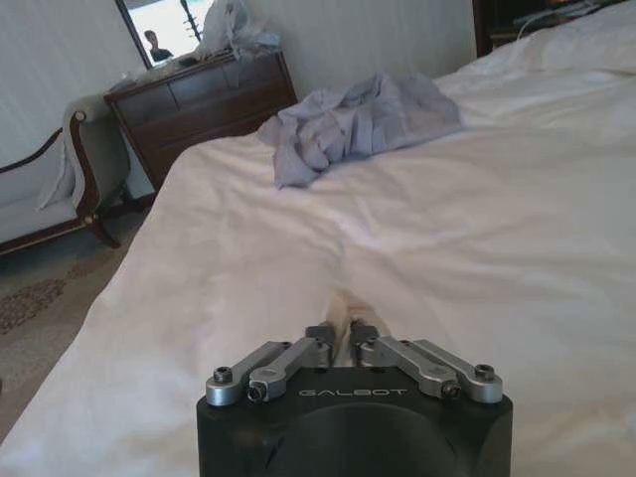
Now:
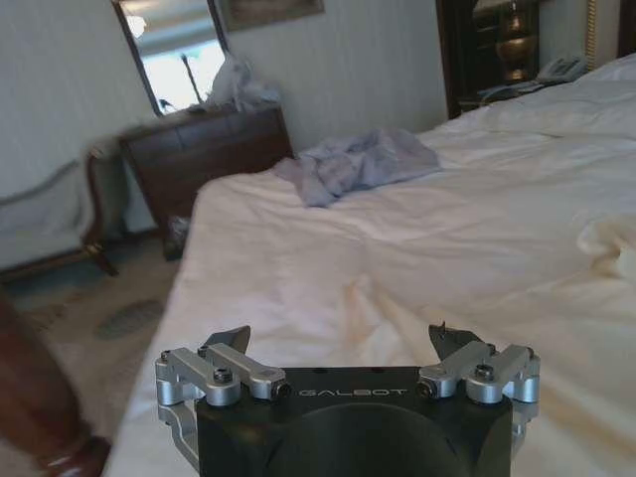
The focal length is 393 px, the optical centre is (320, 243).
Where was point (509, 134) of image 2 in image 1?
[557, 74]
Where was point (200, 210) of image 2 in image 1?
[164, 186]
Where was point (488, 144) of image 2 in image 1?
[528, 89]
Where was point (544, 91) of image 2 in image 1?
[603, 13]
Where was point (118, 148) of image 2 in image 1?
[106, 109]
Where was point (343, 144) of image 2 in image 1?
[336, 97]
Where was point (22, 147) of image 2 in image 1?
[10, 111]
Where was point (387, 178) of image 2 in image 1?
[389, 142]
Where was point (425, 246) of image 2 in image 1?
[430, 267]
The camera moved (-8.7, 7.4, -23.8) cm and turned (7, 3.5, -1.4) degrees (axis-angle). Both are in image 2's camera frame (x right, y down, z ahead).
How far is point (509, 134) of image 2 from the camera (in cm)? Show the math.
Same point in image 1: (557, 74)
Lens distortion: small
With the camera's turn undone = (557, 74) rotated by (-7, -3.5, 1.4) degrees = (520, 138)
Disparity in x = 520 - 509 = 11 px
Pixels from centre = 520 - 320 = 200 px
Depth = (focal length · move right - pixels from centre · move ahead) / disparity = (393 · (-8.7) - 200 · (-23.8)) / 11 = (-3419.1 - (-4760)) / 11 = 1340.9 / 11 = 121.9 cm
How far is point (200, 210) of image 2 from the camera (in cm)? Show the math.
Same point in image 1: (164, 186)
Lens distortion: small
With the camera's turn undone = (164, 186) rotated by (-7, -3.5, 1.4) degrees = (138, 229)
Disparity in x = 138 - 200 = -62 px
Pixels from centre = 138 - 320 = -182 px
Depth = (focal length · move right - pixels from centre · move ahead) / disparity = (393 · (-8.7) - (-182) · (-23.8)) / (-62) = (-3419.1 - 4331.6) / (-62) = -7750.7 / (-62) = 125.0 cm
